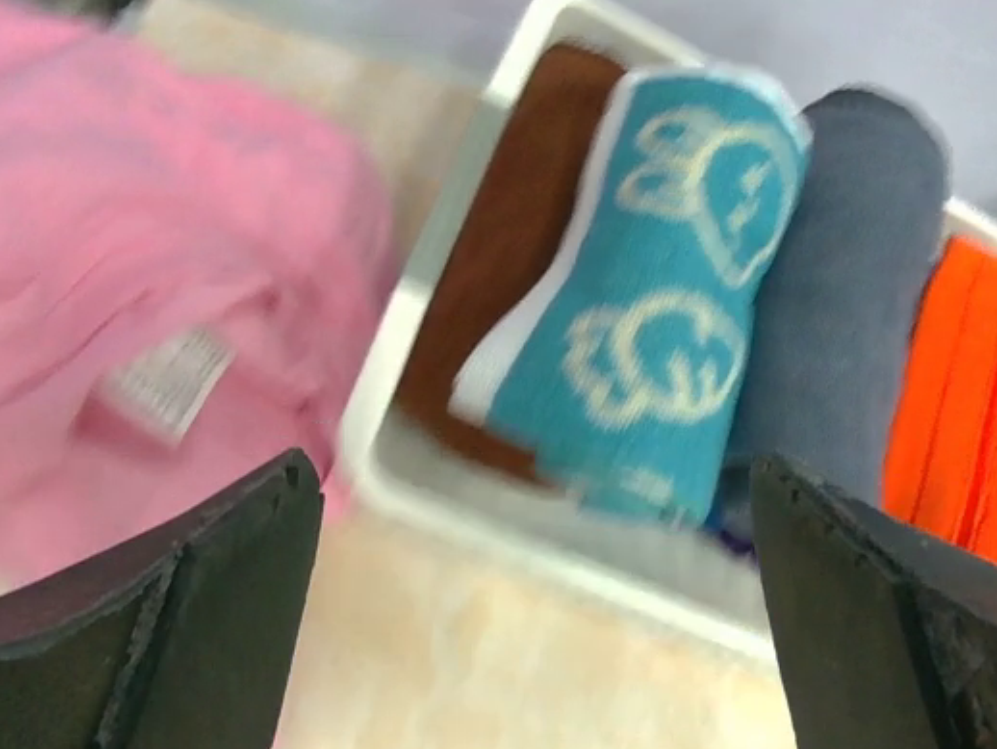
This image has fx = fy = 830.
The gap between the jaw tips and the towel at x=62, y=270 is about 6 inches.
